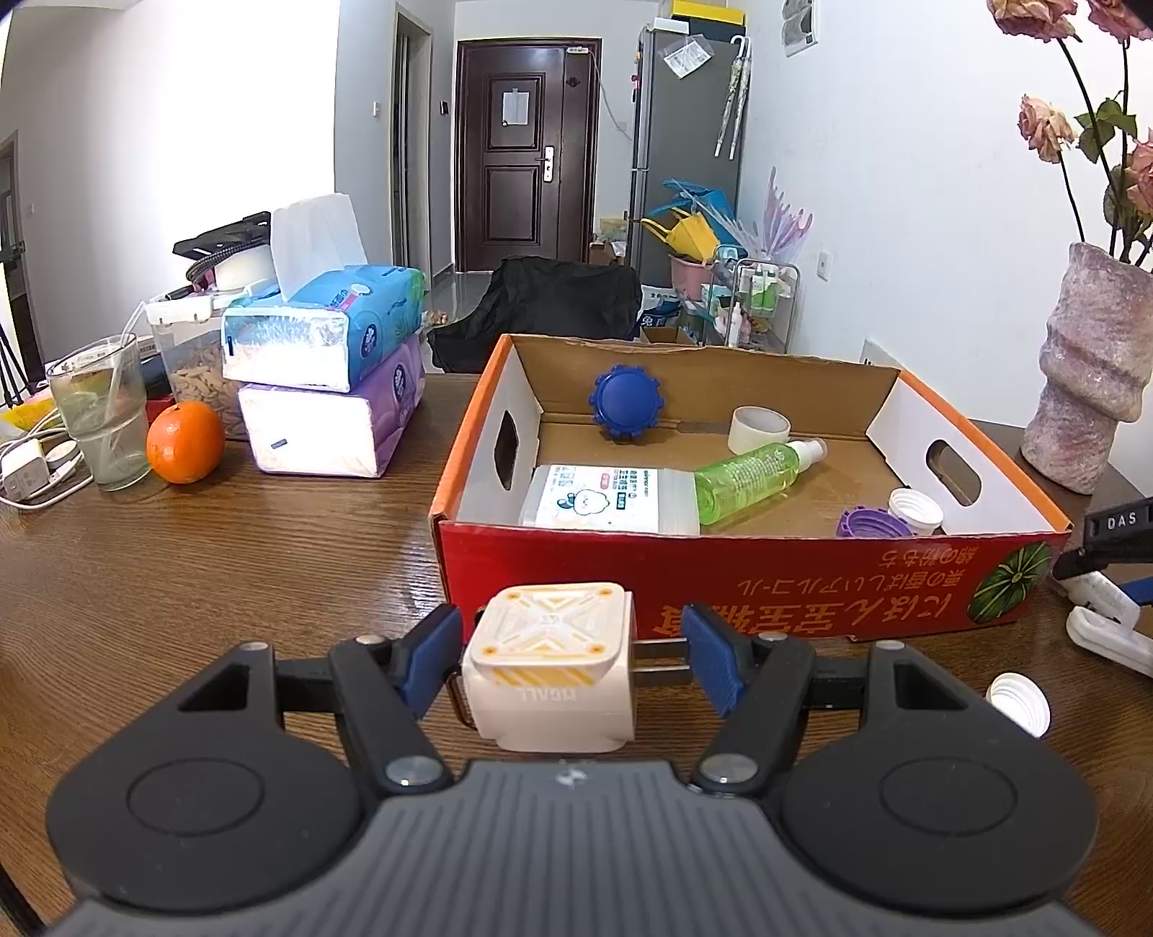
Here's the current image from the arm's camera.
Question: Who's closer to the camera, the cardboard box located at column 775, row 571 or the blue cap located at column 626, row 401?
(a) the blue cap (b) the cardboard box
Answer: (b) the cardboard box

Question: Tell me how wide the blue cap located at column 626, row 401 is.
(a) 53 millimeters (b) 31 millimeters
Answer: (a) 53 millimeters

